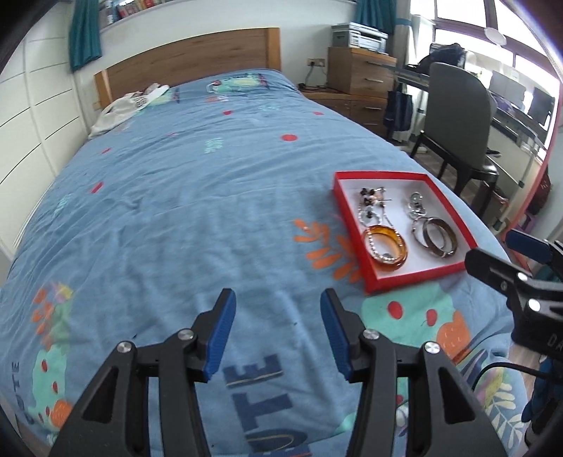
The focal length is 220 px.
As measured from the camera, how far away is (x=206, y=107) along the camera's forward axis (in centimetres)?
84.0

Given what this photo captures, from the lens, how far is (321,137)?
21.04 inches

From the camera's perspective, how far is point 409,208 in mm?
334

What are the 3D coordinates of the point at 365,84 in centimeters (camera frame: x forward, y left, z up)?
(133.8, -70.7, 124.8)

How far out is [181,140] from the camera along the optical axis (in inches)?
22.36

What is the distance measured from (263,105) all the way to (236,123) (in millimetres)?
245

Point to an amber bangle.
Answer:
[385, 244]

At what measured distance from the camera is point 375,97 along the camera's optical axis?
1435 mm

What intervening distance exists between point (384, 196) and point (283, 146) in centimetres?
27.1

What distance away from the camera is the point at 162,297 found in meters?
0.240

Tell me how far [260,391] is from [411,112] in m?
1.991

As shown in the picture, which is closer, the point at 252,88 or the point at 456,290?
the point at 456,290

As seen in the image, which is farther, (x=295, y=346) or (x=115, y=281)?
(x=115, y=281)

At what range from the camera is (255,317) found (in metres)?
0.226

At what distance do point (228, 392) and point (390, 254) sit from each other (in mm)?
269

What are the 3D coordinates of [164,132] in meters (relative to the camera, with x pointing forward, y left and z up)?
(0.656, 0.428, 0.391)

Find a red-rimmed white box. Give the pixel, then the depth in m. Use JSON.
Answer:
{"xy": [352, 225], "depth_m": 0.284}

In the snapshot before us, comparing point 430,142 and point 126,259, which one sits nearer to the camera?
point 126,259

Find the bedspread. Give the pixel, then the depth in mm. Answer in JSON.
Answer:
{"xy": [194, 197], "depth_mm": 363}

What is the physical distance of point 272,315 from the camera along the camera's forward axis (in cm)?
22.7
